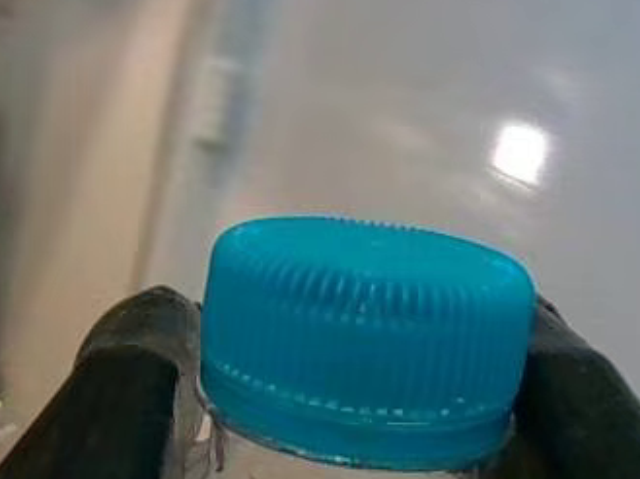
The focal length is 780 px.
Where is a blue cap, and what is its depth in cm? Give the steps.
Location: (364, 330)
Edges: (202, 323), (524, 366)
Apparent size = √((524 − 202)² + (366 − 323)²) = 325 px
Physical size ≈ 2.9 cm
Depth = focal length × physical size ÷ apparent size = 780 × 2.9 ÷ 325 = 7.0 cm
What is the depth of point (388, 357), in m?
0.064
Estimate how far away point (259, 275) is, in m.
0.068
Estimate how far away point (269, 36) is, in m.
0.302
